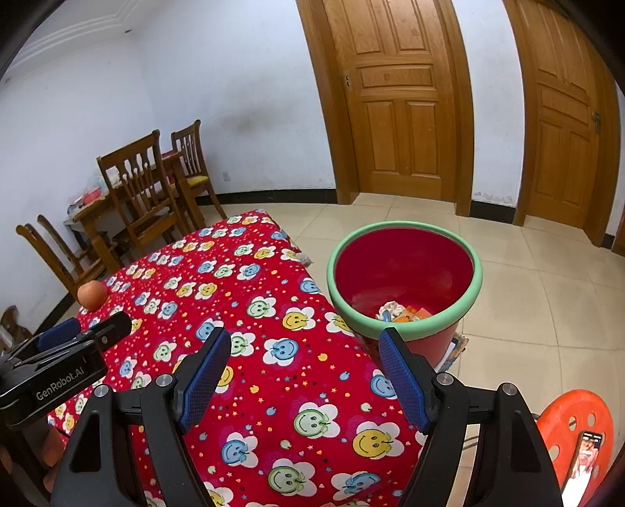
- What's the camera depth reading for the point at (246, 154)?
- That's 188.2 centimetres.
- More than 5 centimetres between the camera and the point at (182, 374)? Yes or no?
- yes
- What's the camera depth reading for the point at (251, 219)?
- 52.2 centimetres from the camera.
